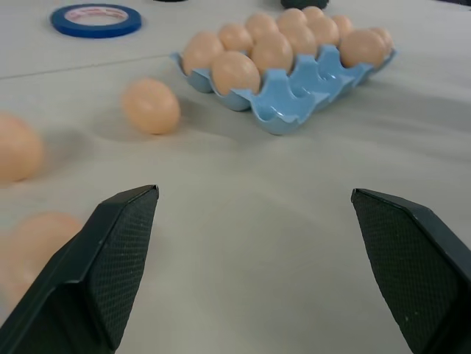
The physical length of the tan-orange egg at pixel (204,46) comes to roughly 0.044 meters.
